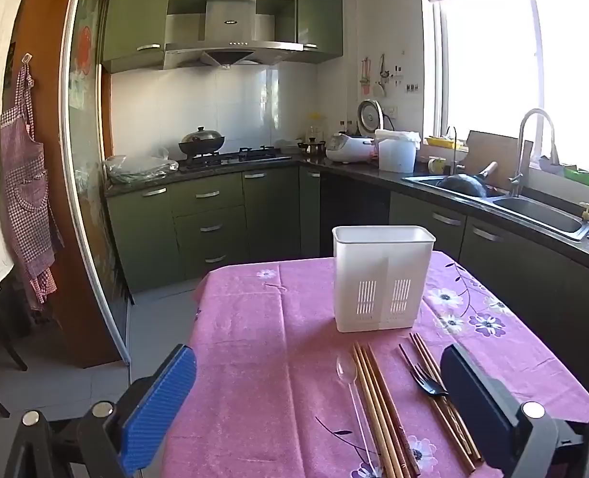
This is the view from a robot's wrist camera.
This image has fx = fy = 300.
Tell me the distance between the point at (264, 110) and the point at (90, 151). Measure in metres. Roughly is fine. Return JSON.
Answer: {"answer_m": 1.4}
the point at (208, 366) or the point at (104, 244) nearer to camera
Return JSON.
Answer: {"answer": "point at (208, 366)"}
Give the depth of the point at (264, 110) relative to the camera. Measure in metres. Roughly is fine. Return JSON.
Answer: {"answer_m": 2.3}
What distance is the point at (177, 225) from the camera at? Measure in metres. Roughly is fine. Return JSON.
Answer: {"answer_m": 1.8}
depth of the point at (90, 151)
Measure in metres. Roughly is fine. Return JSON.
Answer: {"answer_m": 1.3}
